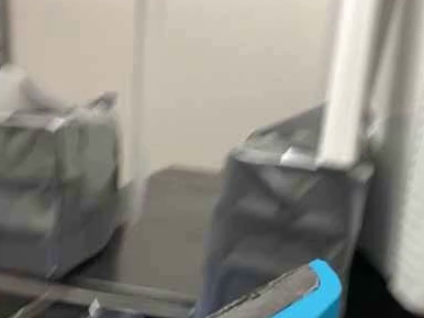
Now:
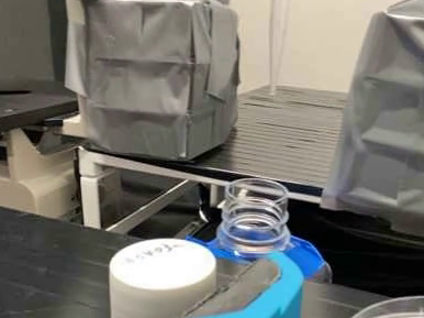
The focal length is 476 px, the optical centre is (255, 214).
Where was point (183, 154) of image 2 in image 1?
[56, 267]
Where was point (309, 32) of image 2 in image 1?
[210, 115]
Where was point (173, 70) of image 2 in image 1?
[38, 190]
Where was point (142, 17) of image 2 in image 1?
[5, 138]
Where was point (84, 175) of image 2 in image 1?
out of view
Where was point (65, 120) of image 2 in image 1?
out of view
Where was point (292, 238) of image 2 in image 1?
out of view
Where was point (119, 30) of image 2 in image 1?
out of view
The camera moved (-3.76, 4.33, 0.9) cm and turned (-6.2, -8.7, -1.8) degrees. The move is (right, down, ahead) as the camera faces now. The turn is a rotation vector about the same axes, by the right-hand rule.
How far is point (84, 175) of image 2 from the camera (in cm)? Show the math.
In image 1: out of view, so can't triangulate
Depth by eye ≈ 40.6 cm
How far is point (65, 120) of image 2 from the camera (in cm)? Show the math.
In image 1: out of view, so can't triangulate
Depth by eye ≈ 41.4 cm
